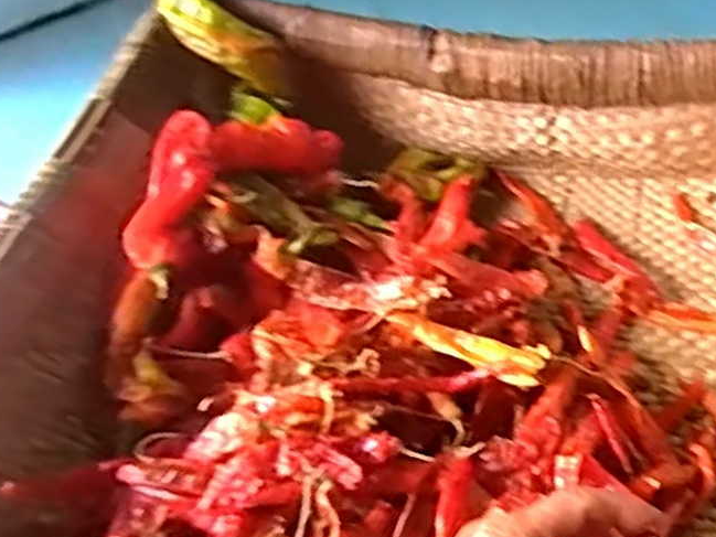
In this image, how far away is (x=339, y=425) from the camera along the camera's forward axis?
457mm

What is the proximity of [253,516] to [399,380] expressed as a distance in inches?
4.04

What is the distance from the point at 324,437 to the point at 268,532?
5.7 cm

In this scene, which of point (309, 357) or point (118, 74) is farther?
point (118, 74)

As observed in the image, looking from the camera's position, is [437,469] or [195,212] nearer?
[437,469]

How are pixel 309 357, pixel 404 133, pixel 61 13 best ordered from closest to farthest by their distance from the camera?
pixel 309 357
pixel 404 133
pixel 61 13

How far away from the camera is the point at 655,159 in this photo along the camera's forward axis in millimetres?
607

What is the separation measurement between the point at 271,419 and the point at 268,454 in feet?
0.070

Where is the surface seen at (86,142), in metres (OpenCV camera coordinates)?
(-0.160, -0.075, 0.604)

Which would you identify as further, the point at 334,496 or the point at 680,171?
the point at 680,171

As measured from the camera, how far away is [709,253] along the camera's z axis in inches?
22.55

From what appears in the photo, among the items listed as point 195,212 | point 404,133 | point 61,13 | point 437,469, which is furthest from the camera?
point 61,13

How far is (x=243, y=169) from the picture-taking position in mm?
601

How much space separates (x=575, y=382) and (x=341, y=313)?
15.2 cm

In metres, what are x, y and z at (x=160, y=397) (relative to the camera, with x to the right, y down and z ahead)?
(-0.107, 0.075, 0.517)

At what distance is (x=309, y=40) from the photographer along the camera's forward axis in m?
0.648

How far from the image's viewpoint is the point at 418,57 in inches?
24.45

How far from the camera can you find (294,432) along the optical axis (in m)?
0.450

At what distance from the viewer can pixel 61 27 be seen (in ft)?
5.223

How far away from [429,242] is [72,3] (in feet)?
3.860

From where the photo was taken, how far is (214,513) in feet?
1.473

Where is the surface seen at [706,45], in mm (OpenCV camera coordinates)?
(233, -154, 544)

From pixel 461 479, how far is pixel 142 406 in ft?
0.630
